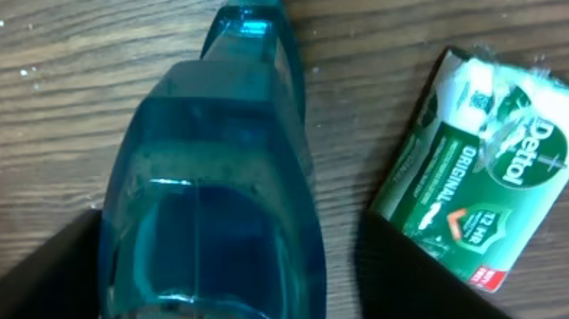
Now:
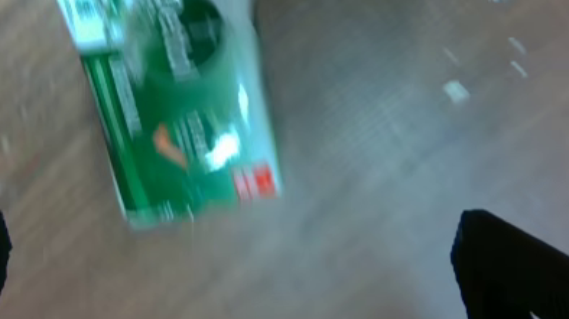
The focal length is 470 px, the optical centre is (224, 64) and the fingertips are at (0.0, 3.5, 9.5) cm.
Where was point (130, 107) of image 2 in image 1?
[454, 181]
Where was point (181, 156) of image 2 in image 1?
[459, 234]
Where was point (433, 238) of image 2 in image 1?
out of view
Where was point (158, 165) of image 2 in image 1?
[437, 230]
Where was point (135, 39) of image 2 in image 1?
[498, 144]
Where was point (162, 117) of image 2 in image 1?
[471, 202]
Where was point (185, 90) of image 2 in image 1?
[503, 194]
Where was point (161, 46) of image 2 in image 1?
[509, 158]
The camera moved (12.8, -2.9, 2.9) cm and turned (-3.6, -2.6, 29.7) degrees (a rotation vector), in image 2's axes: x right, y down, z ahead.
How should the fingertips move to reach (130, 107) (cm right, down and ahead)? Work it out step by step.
Same point in image 1: (454, 181)
Lens distortion: small
Without the rotation = (454, 181) rotated by (3.6, 2.6, -29.7) degrees = (500, 17)
Disparity in x = 500 - 130 = 370 px
Pixels from centre = 500 - 224 = 276 px
Depth = (focal length * move right - pixels from centre * move ahead) / disparity = (470 * 12.8 - 276 * 2.9) / 370 = (6016 - 800.4) / 370 = 5215.6 / 370 = 14.1 cm
Right of the camera = (x - centre x) * depth / focal length = (130 - 224) * 14.1 / 470 = -2.8 cm
Down from the camera = (y - centre y) * depth / focal length = (107 - 64) * 14.1 / 470 = 1.3 cm
Offset = (right, down, depth) - fingertips = (-2.8, 1.3, 14.1) - (0.0, 3.5, 9.5) = (-2.8, -2.2, 4.6) cm
Is that point where the fingertips would close? no
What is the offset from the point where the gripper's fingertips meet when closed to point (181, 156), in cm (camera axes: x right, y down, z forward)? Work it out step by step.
Same point in image 1: (459, 234)
Lens distortion: small
Without the rotation = (459, 234) rotated by (3.6, 2.6, -29.7) degrees = (530, 62)
Disparity in x = 530 - 181 = 349 px
Pixels from centre = 530 - 224 = 306 px
Depth = (focal length * move right - pixels from centre * move ahead) / disparity = (470 * 12.8 - 306 * 2.9) / 349 = (6016 - 887.4) / 349 = 5128.6 / 349 = 14.7 cm
Right of the camera = (x - centre x) * depth / focal length = (181 - 224) * 14.7 / 470 = -1.3 cm
Down from the camera = (y - centre y) * depth / focal length = (156 - 64) * 14.7 / 470 = 2.9 cm
Offset = (right, down, depth) - fingertips = (-1.3, 2.9, 14.7) - (0.0, 3.5, 9.5) = (-1.3, -0.6, 5.2) cm
Is that point where the fingertips would close? no
